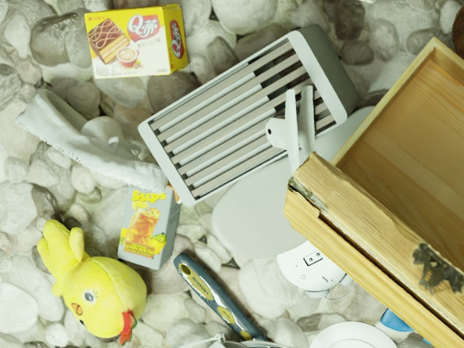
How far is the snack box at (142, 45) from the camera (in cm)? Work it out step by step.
Edges: (89, 47), (185, 38)
Real span ≈ 12.2 cm
Span in the image = √((185 − 89)² + (47 − 38)²) = 96 px
Focal length ≈ 720 px
Distance from the camera = focal length × real span / span in the image = 720 × 12.2 / 96 = 91.5 cm
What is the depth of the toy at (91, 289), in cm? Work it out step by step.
Edges: (37, 242), (136, 320)
Real span ≈ 17.6 cm
Span in the image = √((136 − 37)² + (320 − 242)²) = 126 px
Distance from the camera = focal length × real span / span in the image = 720 × 17.6 / 126 = 100.6 cm
